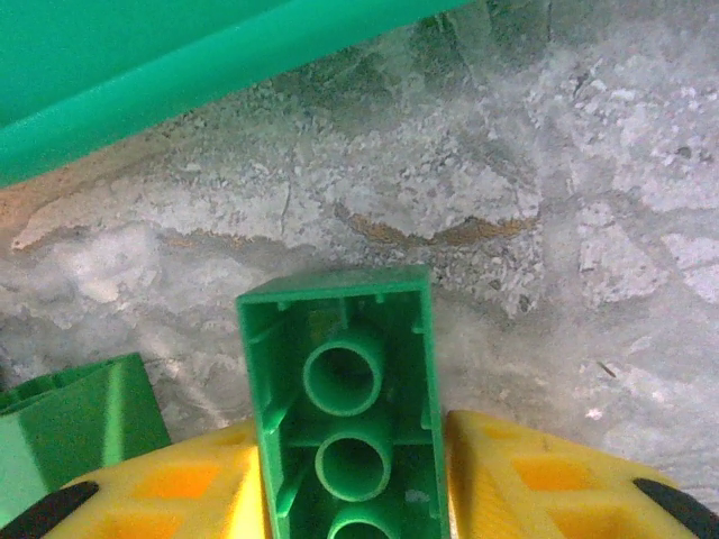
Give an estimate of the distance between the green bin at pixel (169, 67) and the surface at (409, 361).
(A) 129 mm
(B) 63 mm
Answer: B
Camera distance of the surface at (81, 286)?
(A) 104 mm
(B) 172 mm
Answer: A
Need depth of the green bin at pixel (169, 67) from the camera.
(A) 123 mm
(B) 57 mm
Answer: B
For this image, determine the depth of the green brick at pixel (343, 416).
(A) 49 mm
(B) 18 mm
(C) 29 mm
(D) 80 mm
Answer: D
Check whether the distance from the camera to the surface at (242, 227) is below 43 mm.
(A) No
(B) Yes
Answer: A
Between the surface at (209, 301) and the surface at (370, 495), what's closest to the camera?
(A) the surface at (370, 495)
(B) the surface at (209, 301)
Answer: A
